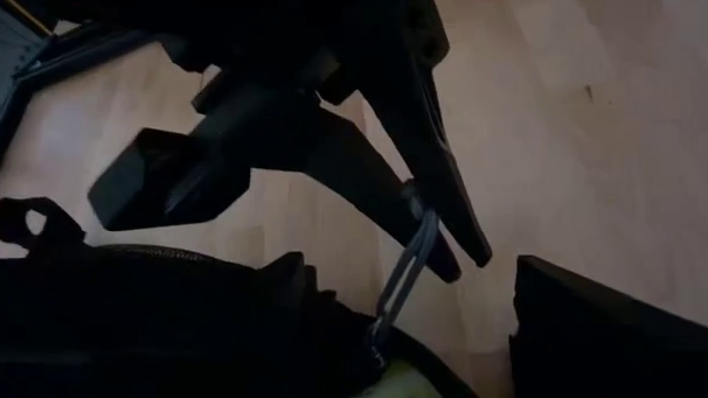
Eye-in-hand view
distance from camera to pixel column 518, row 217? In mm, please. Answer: Somewhere near 223 millimetres.
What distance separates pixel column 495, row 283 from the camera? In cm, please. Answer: Approximately 21.2 centimetres.
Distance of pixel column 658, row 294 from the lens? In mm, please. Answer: 182 millimetres or so.
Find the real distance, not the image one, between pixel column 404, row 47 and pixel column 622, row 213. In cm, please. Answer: My estimate is 17.4 centimetres.
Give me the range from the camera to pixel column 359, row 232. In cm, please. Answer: Estimated at 25.6 centimetres.
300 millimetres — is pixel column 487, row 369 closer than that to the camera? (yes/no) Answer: yes
